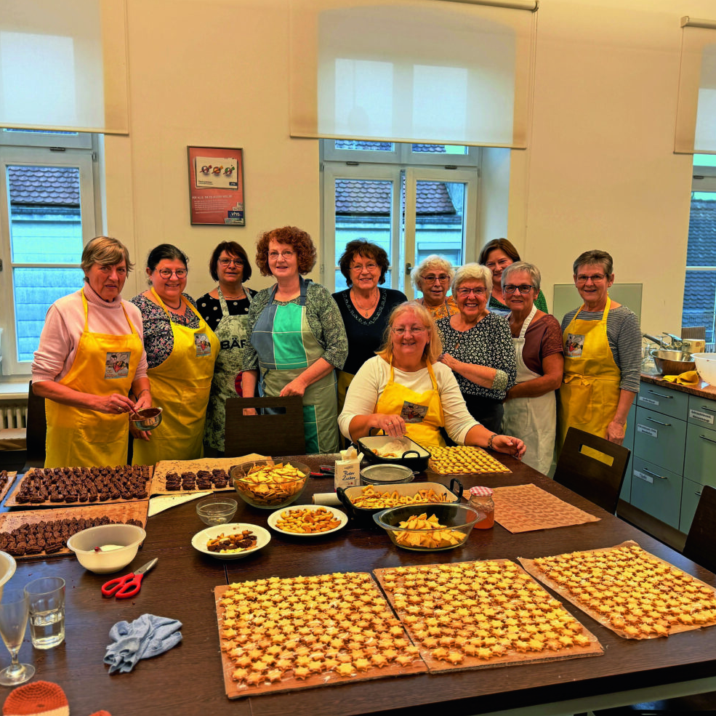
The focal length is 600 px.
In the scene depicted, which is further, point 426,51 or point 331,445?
point 426,51

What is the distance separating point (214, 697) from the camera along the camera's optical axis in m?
0.98

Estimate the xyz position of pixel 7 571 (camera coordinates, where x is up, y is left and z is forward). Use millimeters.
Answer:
(-403, 661, 1137)

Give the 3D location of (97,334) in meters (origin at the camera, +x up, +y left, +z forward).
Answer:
(0.10, 1.04, 2.41)

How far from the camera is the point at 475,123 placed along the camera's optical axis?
406 centimetres

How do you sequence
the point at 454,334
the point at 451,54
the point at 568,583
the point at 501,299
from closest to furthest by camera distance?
the point at 568,583 → the point at 454,334 → the point at 501,299 → the point at 451,54

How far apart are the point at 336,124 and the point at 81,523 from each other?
117 inches

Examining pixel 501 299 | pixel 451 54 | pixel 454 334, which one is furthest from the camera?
pixel 451 54

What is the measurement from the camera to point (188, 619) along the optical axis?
3.95 ft

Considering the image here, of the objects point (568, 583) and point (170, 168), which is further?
point (170, 168)

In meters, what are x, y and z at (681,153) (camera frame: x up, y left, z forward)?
(1.52, -2.40, 4.48)

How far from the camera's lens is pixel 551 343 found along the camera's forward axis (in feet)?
9.41

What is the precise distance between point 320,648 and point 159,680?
28 cm

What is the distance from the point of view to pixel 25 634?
1117mm

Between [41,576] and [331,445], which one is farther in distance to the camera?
[331,445]

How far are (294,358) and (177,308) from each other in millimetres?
609

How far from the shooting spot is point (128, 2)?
337cm

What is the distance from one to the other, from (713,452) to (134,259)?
3.41 metres

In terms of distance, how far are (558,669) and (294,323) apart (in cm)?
204

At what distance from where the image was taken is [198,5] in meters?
3.47

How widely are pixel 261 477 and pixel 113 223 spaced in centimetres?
234

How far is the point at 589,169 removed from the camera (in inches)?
170

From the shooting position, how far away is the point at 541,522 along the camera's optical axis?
5.53ft
